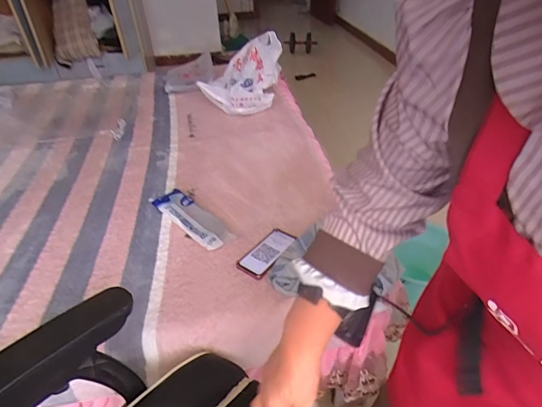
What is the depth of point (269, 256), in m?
0.940
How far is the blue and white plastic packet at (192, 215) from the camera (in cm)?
106.3
